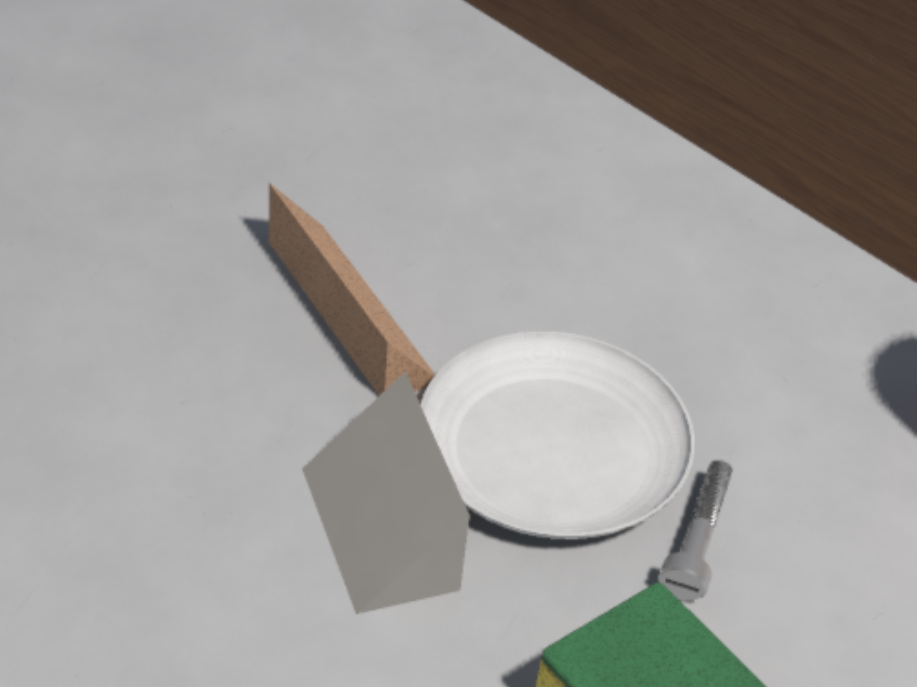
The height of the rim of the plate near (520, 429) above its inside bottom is 1.5 centimeters.
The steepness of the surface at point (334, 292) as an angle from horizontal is 89 degrees.
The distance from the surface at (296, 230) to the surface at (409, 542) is 21.1 centimeters.
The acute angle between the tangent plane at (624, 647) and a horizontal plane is 0 degrees.
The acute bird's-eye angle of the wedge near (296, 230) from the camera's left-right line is 60 degrees.
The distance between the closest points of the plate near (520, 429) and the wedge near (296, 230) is 0.9 centimeters.
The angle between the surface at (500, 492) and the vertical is 89 degrees.
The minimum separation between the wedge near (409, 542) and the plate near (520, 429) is 0.5 centimeters.
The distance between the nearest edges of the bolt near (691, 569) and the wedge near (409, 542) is 9.0 centimeters.
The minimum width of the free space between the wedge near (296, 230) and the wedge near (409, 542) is 3.2 centimeters.
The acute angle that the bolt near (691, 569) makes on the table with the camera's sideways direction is 71 degrees.
